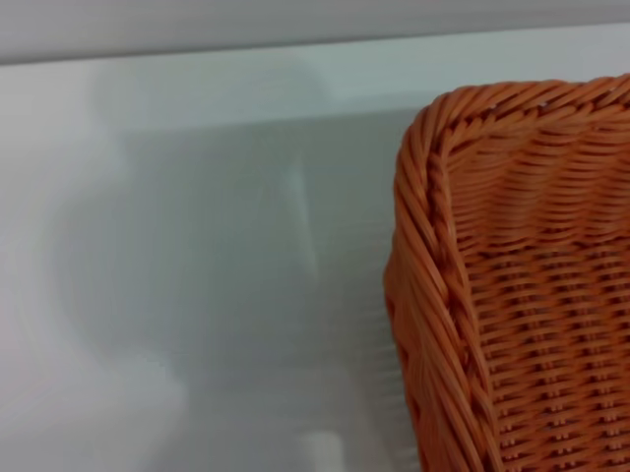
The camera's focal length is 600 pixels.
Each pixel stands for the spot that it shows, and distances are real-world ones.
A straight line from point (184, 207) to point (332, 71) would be 0.11 m long.
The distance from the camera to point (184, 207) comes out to 0.29 m.
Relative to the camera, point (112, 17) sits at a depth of 0.28 m.
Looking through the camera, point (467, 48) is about 0.33 m away.
